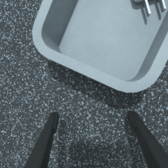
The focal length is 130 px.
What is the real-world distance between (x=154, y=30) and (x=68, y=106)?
113 millimetres

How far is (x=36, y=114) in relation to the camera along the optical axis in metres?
0.151

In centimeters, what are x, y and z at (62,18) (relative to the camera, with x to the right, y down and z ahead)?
(-2.0, -6.3, 12.7)

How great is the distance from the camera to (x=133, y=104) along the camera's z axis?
0.131 metres

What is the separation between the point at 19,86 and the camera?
0.505ft

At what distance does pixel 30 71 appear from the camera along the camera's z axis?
151 mm

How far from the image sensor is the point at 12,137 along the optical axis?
0.158 metres

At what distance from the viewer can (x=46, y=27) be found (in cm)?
11.0

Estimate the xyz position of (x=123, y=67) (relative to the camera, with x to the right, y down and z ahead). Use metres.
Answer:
(0.038, -0.016, 0.129)

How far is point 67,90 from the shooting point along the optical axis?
143 mm

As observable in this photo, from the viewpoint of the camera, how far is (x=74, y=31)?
0.447 feet

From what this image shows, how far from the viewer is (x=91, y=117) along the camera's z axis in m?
0.140

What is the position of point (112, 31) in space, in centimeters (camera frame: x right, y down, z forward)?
(2.8, -5.1, 12.9)
